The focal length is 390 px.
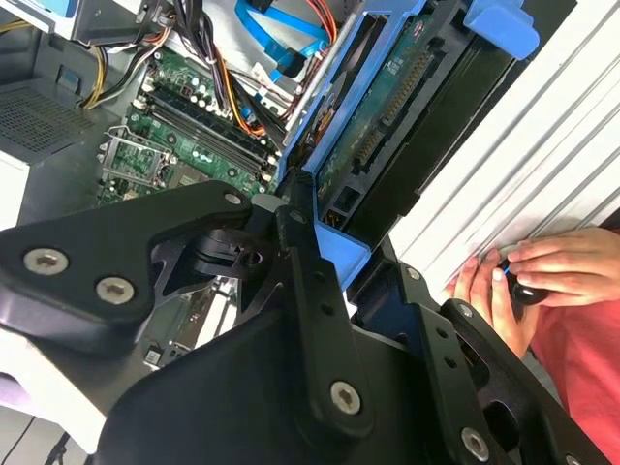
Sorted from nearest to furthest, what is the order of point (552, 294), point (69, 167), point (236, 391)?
1. point (236, 391)
2. point (69, 167)
3. point (552, 294)

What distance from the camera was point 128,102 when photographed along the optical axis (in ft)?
1.352

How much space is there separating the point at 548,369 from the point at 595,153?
1.562 feet

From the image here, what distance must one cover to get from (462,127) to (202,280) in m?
0.085

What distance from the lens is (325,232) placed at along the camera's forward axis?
119 millimetres

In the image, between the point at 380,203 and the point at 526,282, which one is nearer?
the point at 380,203

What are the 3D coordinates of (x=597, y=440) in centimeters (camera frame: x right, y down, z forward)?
(42.3, 30.7, 55.7)

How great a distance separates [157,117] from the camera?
40.3cm

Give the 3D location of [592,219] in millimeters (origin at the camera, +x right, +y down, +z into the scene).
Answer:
(345, -14, 462)

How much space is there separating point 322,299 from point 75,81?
1.457ft

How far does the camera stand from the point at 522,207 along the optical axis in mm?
460

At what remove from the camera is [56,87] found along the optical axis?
1.315ft

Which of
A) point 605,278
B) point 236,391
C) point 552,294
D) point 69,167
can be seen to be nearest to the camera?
point 236,391

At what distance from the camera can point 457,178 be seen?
446 millimetres

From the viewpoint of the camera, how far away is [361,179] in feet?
0.406

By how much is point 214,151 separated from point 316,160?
0.292 m

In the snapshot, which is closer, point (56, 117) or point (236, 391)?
point (236, 391)

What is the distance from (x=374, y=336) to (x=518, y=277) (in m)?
0.426

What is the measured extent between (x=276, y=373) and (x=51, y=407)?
3.7cm

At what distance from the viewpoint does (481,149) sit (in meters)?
0.428

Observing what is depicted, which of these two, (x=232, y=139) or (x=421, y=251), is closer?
(x=232, y=139)

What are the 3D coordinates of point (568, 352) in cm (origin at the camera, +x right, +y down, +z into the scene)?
(42.9, 20.0, 62.7)

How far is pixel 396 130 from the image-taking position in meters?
0.115
